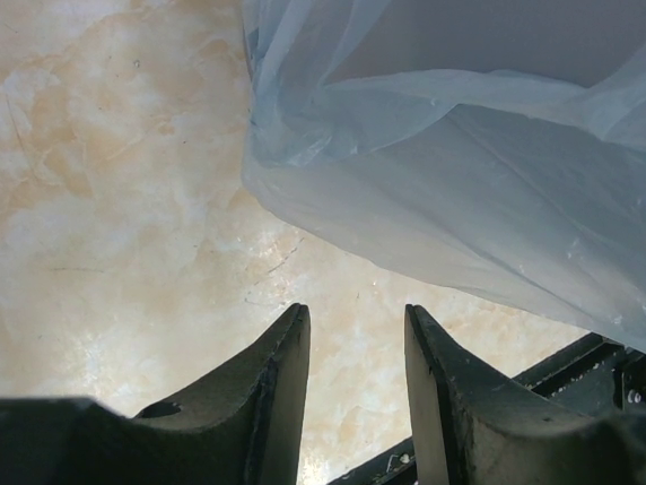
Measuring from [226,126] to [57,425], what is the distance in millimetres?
217

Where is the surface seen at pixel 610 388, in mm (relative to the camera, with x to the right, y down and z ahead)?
(274, 139, 443)

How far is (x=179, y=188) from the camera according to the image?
0.759 feet

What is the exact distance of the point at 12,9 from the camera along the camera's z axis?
19.4 centimetres

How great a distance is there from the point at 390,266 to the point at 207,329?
11.5cm

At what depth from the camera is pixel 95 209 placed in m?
0.215

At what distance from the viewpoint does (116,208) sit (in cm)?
21.9

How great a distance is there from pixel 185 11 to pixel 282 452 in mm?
199

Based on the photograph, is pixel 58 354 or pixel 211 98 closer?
pixel 58 354

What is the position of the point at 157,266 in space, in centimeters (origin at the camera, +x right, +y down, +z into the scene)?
(-7.6, 1.1, 23.0)

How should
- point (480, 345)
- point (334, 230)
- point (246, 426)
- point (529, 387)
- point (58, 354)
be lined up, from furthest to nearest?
point (529, 387), point (480, 345), point (334, 230), point (58, 354), point (246, 426)

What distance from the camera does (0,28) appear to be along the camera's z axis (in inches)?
7.57

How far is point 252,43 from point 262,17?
0.013 metres

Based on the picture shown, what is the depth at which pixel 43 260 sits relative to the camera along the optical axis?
0.207 m

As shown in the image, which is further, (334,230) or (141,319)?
(334,230)

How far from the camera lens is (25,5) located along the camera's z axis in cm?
19.5

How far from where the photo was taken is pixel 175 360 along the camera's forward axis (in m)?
0.239

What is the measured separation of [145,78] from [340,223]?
119 millimetres

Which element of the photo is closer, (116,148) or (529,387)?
(116,148)

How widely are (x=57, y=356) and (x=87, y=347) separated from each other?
0.039ft

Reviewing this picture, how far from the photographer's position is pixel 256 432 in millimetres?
75

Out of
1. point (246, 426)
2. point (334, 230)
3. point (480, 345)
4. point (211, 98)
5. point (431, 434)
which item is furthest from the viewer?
point (480, 345)

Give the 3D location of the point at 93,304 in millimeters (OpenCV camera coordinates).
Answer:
(-100, 27, 218)
